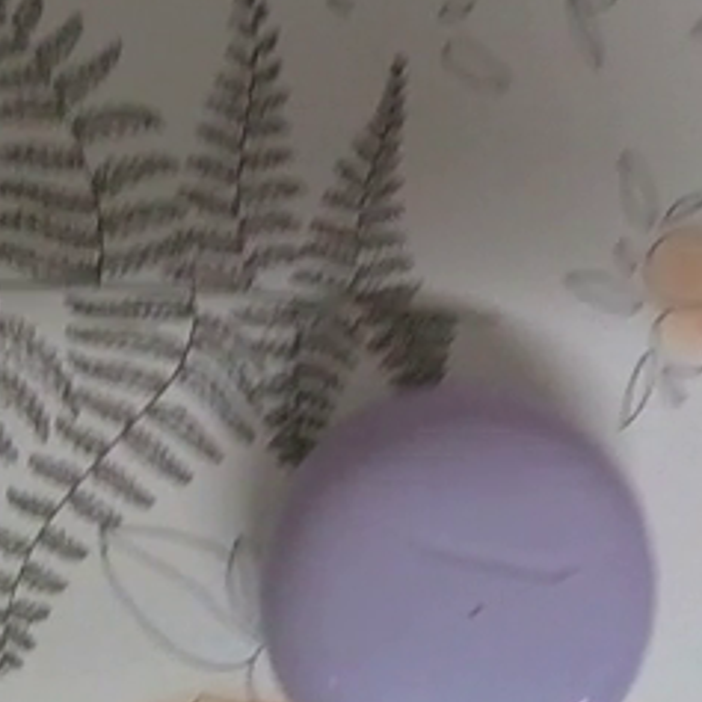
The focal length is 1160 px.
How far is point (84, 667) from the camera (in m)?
0.148
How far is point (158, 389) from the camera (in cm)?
15.1
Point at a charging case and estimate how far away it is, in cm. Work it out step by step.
Pixel: (457, 585)
Edges: (269, 558), (648, 621)
Span in the image = sqrt((648 - 269)^2 + (621 - 558)^2) = 384 px
True span ≈ 4.7 cm
Depth = focal length * true span / span in the image = 1160 * 4.7 / 384 = 14.2 cm
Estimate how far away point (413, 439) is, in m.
0.136
